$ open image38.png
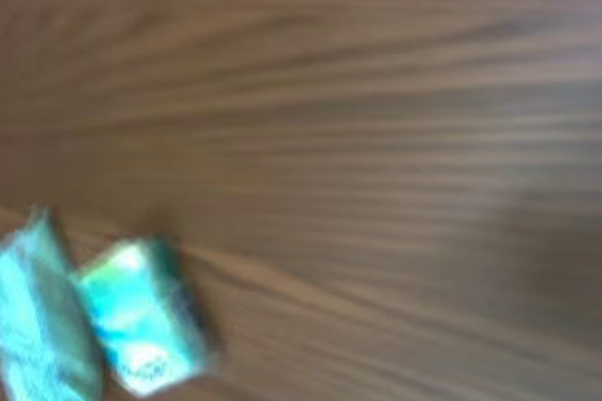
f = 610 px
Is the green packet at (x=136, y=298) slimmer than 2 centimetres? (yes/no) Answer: No
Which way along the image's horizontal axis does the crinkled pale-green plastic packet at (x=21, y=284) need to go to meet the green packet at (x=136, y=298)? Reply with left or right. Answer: right
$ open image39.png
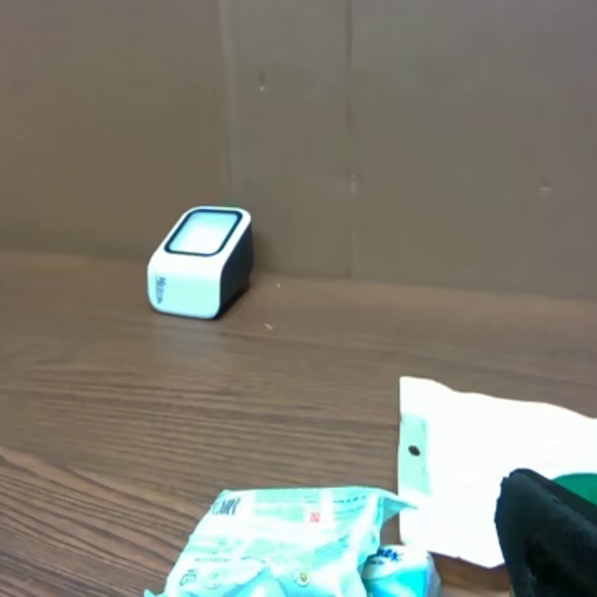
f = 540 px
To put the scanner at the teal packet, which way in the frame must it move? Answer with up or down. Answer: down
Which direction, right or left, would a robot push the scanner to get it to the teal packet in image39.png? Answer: right
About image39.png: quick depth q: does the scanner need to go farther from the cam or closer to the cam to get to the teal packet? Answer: closer
